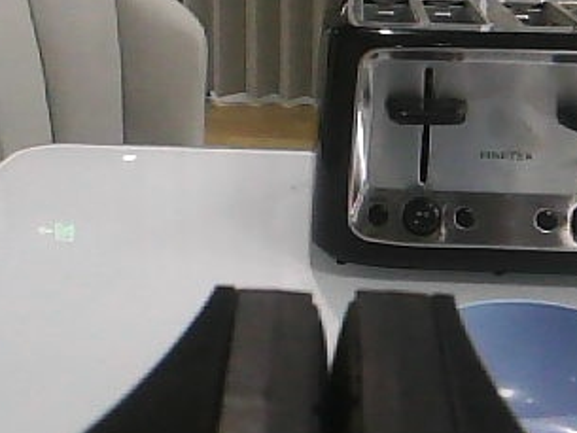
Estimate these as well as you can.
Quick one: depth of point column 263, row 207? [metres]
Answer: Its depth is about 0.793 metres.
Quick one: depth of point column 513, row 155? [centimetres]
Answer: It's 62.7 centimetres away.
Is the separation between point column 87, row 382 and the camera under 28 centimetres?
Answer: no
